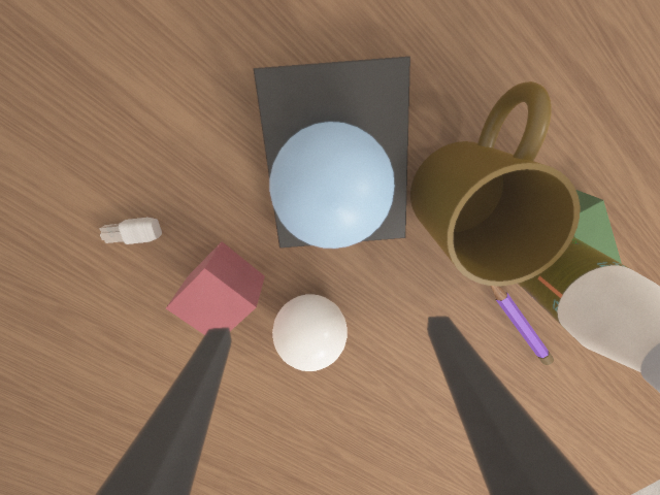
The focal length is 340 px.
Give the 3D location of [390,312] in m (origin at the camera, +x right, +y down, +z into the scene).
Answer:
(0.052, 0.056, 0.290)

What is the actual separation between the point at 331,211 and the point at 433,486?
39.9 cm

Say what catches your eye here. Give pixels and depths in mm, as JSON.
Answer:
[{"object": "cube", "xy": [218, 292], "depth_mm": 225}, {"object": "box", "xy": [347, 100], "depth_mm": 198}, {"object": "ball", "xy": [332, 185], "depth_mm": 152}, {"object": "mug", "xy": [504, 208], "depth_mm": 239}, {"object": "bottle", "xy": [603, 306], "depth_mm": 166}, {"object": "plug", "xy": [132, 231], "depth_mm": 236}]

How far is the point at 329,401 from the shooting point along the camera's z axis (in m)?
0.332

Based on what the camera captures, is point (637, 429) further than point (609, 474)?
No

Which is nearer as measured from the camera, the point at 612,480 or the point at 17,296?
the point at 17,296

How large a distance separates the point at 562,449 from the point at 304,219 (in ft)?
1.375

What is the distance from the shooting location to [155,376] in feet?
1.018

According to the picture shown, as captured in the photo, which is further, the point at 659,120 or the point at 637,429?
the point at 637,429

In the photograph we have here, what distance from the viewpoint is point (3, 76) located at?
20.6cm

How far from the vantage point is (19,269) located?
0.260 m

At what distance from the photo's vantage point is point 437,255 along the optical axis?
0.269 metres

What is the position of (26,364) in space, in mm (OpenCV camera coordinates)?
(-267, 103, 299)

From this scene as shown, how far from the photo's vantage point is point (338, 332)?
242 mm

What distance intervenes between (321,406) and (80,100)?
12.37 inches

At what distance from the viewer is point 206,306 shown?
0.230 metres

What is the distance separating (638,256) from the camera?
0.906ft

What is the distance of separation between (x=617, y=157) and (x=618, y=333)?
15.0 centimetres
